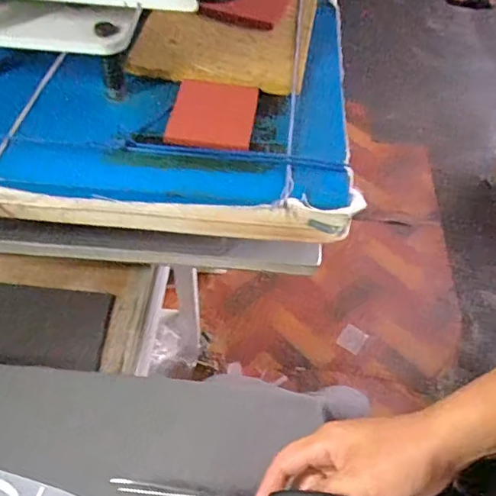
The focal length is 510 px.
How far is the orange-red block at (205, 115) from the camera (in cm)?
49.2
